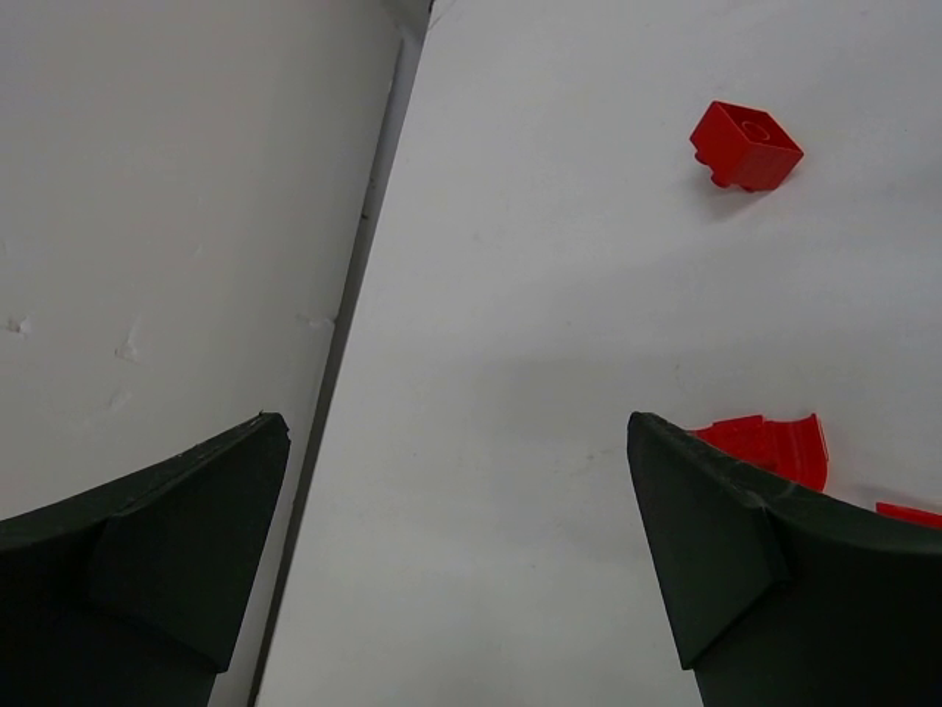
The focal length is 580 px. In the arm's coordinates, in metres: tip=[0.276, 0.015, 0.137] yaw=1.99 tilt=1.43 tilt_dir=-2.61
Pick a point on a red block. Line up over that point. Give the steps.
Red block: at (741, 140)
Going straight down, the gripper lands at: (641, 516)
Error right in the picture ≈ 0.079 m
Error up in the picture ≈ 0.129 m
Picture right, in the arm's axes = (cos(yaw), sin(yaw)) = (cos(1.99), sin(1.99)) = (-0.407, 0.913)
Picture up, in the arm's axes = (-sin(yaw), cos(yaw)) = (-0.913, -0.407)
Move = error right × picture right + error up × picture up = 0.079 × (-0.407, 0.913) + 0.129 × (-0.913, -0.407) = (-0.150, 0.020) m
New position = tip + move = (0.276, 0.015) + (-0.150, 0.020) = (0.126, 0.035) m
Length of the move = √((-0.150)² + 0.020²) = 0.151 m
Lined up before moving (within 0.02 m)? 0.151 ≥ 0.02, so no
